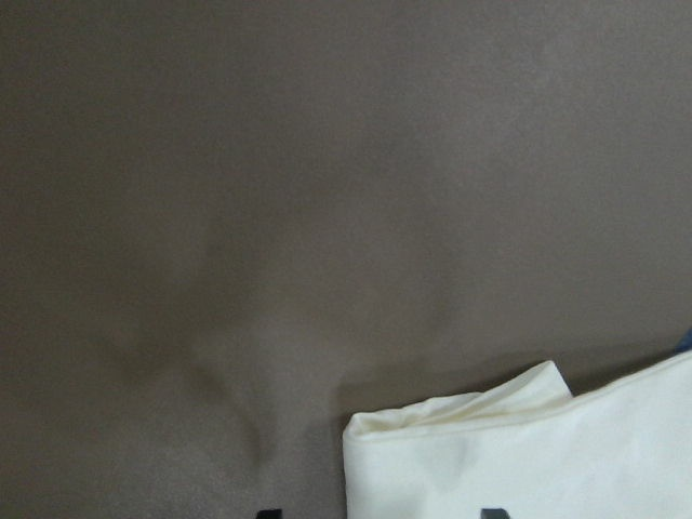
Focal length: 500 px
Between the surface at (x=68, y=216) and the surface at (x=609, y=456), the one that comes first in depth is the surface at (x=68, y=216).
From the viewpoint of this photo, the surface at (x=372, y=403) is 174 mm away.
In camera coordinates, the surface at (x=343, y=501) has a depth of 178 mm.
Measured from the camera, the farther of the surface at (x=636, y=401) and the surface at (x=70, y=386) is the surface at (x=636, y=401).
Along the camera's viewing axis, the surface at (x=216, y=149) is 143 mm out.
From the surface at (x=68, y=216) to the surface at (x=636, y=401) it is 206 mm.
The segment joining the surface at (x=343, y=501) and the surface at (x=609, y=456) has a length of 103 mm.
